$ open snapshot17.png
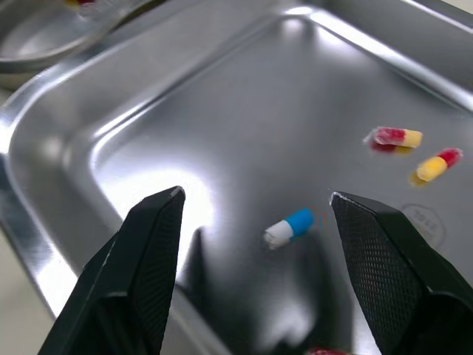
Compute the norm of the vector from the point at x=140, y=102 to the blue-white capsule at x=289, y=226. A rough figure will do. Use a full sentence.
The point at x=140, y=102 and the blue-white capsule at x=289, y=226 sit about 0.10m from each other.

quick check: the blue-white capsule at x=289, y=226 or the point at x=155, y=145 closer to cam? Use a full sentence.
In this photo, of the blue-white capsule at x=289, y=226 and the point at x=155, y=145, the one closer to the camera is the blue-white capsule at x=289, y=226.

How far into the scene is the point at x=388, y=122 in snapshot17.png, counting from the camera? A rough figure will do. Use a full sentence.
The depth of the point at x=388, y=122 in snapshot17.png is 0.15m.

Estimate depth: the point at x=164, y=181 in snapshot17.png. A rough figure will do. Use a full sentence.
Measured from the camera, the point at x=164, y=181 in snapshot17.png is 0.13m away.

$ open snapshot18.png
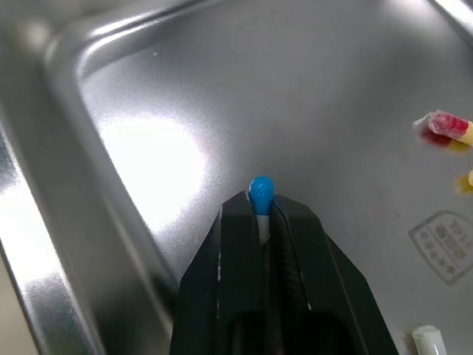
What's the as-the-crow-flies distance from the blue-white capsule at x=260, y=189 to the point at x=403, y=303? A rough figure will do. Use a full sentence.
In the real scene, the blue-white capsule at x=260, y=189 and the point at x=403, y=303 are separated by 0.06m, point to point.

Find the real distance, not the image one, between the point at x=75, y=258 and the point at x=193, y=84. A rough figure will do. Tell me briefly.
Straight-line distance, the point at x=75, y=258 to the point at x=193, y=84: 0.08m.

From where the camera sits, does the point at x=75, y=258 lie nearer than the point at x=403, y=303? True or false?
true

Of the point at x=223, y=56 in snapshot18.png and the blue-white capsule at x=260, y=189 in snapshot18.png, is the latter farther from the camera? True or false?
false

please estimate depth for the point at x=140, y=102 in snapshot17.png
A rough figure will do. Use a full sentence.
The point at x=140, y=102 in snapshot17.png has a depth from the camera of 0.15m.

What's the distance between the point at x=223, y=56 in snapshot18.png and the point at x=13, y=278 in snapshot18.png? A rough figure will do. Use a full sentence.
The point at x=223, y=56 in snapshot18.png and the point at x=13, y=278 in snapshot18.png sit about 0.10m from each other.

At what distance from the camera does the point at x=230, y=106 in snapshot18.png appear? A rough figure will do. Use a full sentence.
Looking through the camera, the point at x=230, y=106 in snapshot18.png is about 0.12m away.

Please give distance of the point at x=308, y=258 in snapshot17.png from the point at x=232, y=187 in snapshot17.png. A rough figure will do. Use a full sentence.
The segment joining the point at x=308, y=258 in snapshot17.png and the point at x=232, y=187 in snapshot17.png has a length of 0.04m.

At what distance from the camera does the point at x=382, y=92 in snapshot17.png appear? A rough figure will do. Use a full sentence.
Seen from the camera, the point at x=382, y=92 in snapshot17.png lies at a depth of 0.16m.

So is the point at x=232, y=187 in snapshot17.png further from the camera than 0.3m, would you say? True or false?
false

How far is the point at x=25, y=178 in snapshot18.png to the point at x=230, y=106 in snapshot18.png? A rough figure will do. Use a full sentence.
The segment joining the point at x=25, y=178 in snapshot18.png and the point at x=230, y=106 in snapshot18.png has a length of 0.07m.

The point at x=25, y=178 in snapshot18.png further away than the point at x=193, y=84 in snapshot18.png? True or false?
false

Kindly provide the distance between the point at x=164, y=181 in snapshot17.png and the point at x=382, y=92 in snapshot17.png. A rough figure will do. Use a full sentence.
The point at x=382, y=92 in snapshot17.png lies at a distance from the point at x=164, y=181 in snapshot17.png of about 0.12m.

